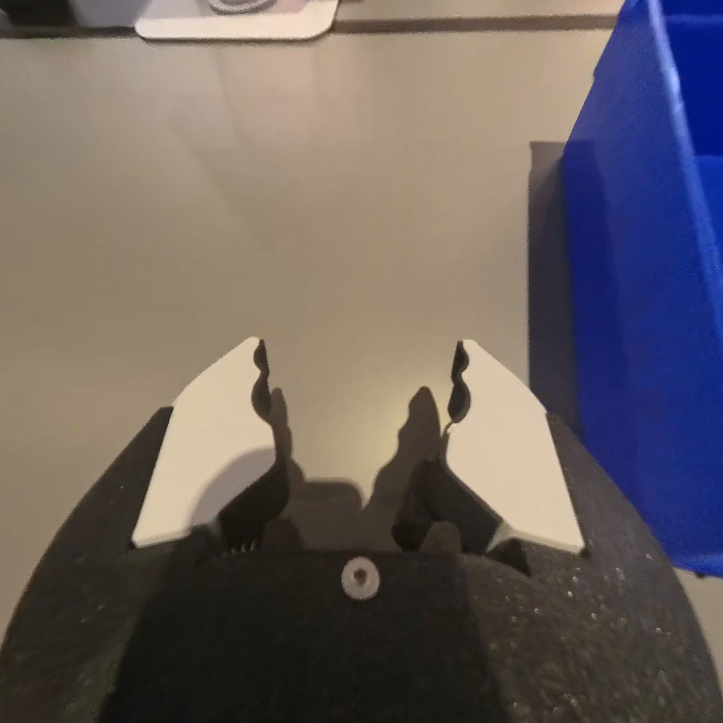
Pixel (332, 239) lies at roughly 242 mm from the camera.
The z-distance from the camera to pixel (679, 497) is 105 mm.
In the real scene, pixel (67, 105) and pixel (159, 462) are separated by 455 mm, point to point.
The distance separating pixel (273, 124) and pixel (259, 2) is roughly 189 mm.
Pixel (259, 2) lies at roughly 347 mm from the camera.
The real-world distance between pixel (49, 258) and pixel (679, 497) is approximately 409 mm.
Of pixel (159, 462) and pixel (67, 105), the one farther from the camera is pixel (67, 105).
